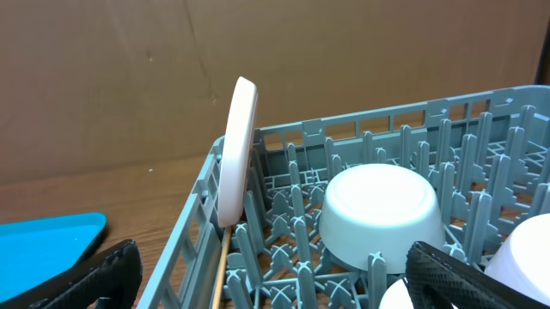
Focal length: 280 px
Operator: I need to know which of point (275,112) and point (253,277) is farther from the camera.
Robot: Point (275,112).
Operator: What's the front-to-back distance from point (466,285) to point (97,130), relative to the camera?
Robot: Around 0.561 m deeper.
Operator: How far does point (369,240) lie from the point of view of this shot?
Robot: Estimated at 0.228 m.
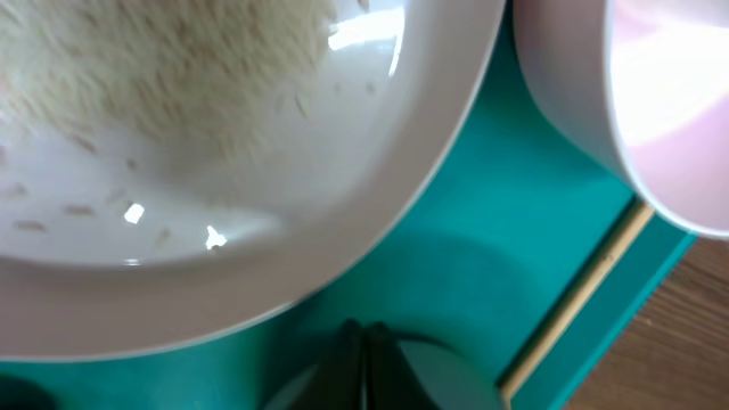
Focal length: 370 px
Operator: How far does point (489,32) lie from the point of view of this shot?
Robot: Estimated at 0.082 m.
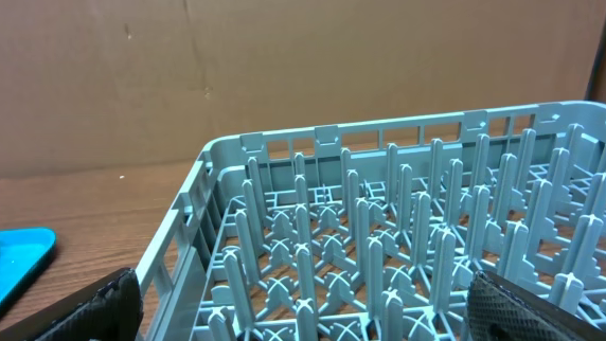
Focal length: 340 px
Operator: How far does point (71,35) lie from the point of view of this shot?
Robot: Estimated at 0.533 m.
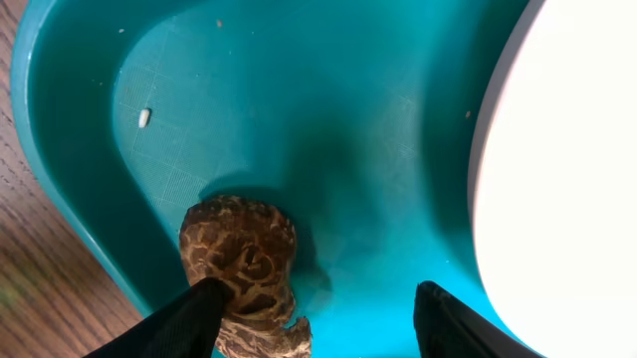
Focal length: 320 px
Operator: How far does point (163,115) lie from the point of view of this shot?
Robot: Estimated at 0.092 m.
